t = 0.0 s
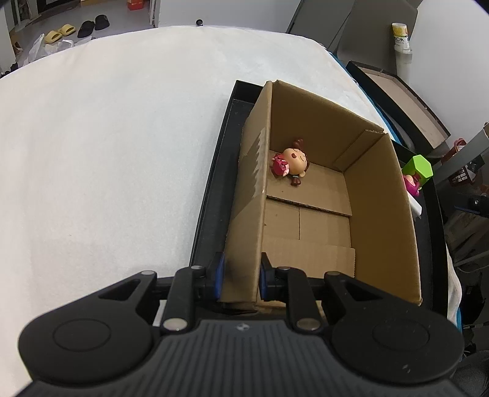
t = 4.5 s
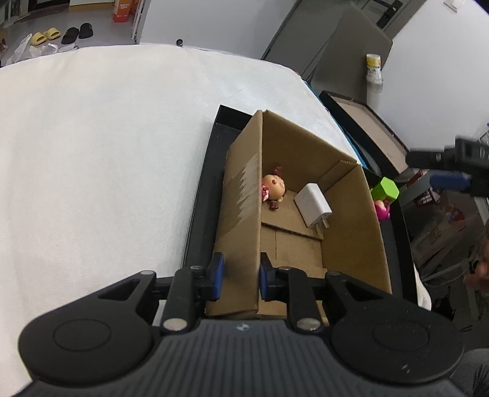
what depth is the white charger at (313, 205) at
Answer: The white charger at (313, 205) sits 10.9 inches from the camera.
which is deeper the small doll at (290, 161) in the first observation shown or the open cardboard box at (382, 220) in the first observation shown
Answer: Comparing how far the small doll at (290, 161) in the first observation shown and the open cardboard box at (382, 220) in the first observation shown are from the camera, the farther is the small doll.
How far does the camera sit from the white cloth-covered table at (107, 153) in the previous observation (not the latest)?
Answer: Along the camera's viewing axis, the white cloth-covered table at (107, 153) in the previous observation (not the latest) is 9.0 inches out.
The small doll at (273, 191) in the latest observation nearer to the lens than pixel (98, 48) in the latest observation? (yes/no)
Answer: Yes
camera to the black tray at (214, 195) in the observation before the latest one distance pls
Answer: From the lens, the black tray at (214, 195) in the observation before the latest one is about 9.3 inches away.
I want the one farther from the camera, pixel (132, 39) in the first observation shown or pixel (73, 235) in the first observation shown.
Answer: When pixel (132, 39) in the first observation shown and pixel (73, 235) in the first observation shown are compared by camera distance, the farther is pixel (132, 39) in the first observation shown.
